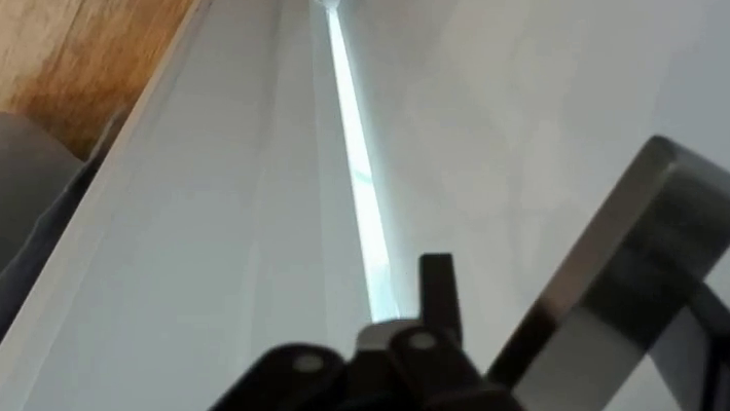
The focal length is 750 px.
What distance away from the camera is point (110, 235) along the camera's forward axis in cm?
32.6

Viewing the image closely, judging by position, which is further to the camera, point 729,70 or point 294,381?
point 729,70

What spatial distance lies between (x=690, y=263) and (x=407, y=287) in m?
0.280

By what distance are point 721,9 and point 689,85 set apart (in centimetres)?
2.9

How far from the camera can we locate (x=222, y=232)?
0.370m

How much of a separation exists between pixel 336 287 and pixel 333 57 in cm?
48.4

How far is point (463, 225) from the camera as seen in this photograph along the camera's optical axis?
38.2cm

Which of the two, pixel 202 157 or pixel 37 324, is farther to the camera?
pixel 202 157

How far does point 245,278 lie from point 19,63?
0.900m

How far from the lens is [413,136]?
0.518 meters

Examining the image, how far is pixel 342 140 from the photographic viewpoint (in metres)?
0.599

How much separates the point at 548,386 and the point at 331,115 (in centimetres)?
49.7

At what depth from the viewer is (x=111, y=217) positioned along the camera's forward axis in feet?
1.112

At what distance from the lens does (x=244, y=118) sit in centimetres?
51.3

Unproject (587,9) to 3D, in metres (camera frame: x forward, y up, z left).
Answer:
(0.351, 0.092, -0.105)

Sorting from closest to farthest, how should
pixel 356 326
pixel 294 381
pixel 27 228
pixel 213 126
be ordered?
pixel 294 381
pixel 356 326
pixel 213 126
pixel 27 228

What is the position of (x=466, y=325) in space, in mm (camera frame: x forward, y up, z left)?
(336, -54, -46)

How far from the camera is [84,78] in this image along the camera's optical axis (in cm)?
111.1

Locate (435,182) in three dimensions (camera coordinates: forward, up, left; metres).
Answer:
(0.444, 0.014, -0.042)

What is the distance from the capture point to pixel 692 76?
0.256 meters

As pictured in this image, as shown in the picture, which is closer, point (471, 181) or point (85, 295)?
point (85, 295)

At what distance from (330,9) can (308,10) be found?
11.7 cm

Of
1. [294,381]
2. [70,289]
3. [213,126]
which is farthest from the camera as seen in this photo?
[213,126]
